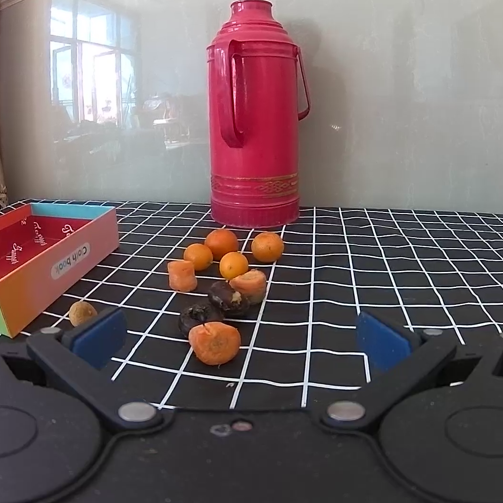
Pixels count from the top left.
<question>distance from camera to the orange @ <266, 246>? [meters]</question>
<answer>0.404</answer>
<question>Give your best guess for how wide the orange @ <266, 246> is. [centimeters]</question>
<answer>3.7</answer>
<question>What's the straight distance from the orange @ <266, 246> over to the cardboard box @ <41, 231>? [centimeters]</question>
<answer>34.6</answer>
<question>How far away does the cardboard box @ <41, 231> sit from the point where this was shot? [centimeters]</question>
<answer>48.5</answer>
